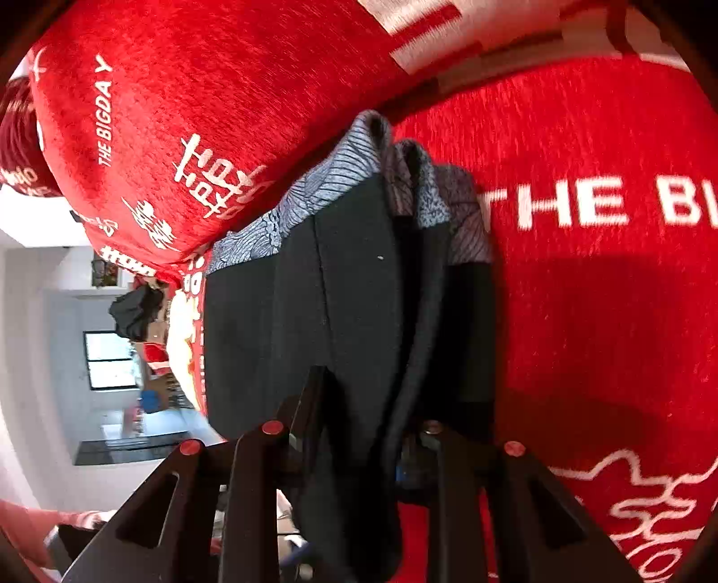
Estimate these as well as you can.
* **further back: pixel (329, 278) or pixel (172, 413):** Pixel (172, 413).
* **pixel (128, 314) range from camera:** 126.2 cm.
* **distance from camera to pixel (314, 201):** 11.4 cm.
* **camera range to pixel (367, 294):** 9.5 cm.
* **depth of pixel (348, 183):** 9.9 cm.
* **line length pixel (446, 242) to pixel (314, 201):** 5.9 cm.
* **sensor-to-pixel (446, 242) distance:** 9.0 cm.
